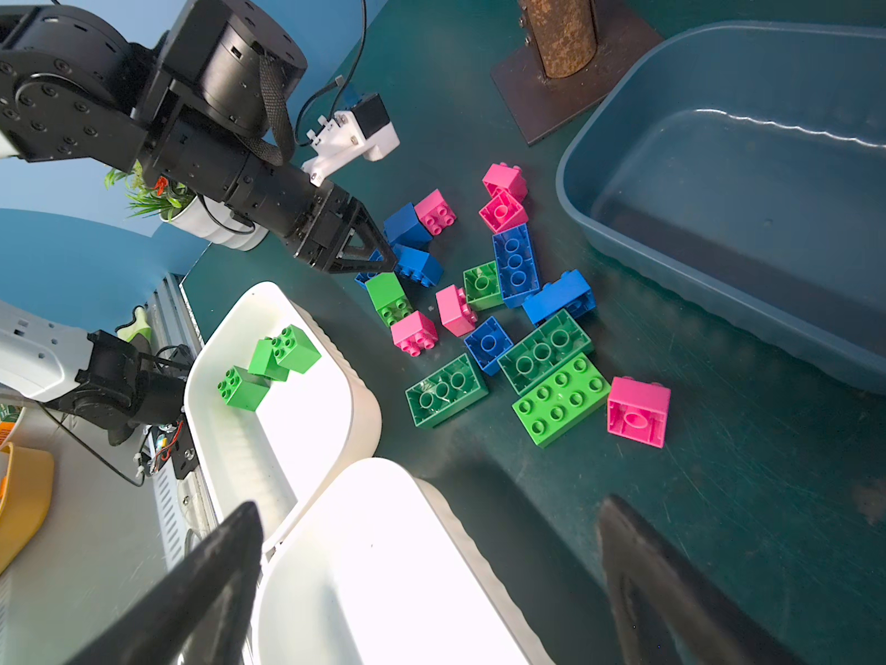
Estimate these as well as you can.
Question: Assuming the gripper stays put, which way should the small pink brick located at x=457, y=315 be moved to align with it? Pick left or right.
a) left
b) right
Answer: a)

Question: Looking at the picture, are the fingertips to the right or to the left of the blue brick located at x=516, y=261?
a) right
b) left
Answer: b)

